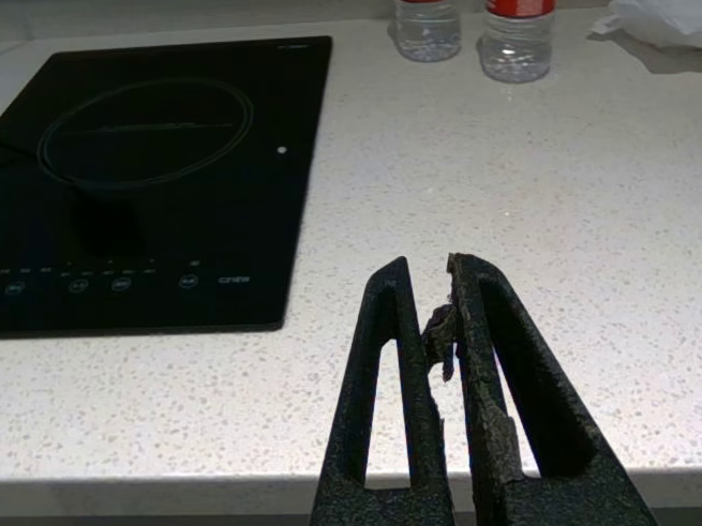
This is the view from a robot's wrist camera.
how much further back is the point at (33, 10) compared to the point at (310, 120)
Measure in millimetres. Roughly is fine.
197
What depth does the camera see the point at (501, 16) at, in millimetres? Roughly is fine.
616
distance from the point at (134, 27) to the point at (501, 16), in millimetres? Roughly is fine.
425
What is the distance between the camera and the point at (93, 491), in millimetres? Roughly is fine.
377
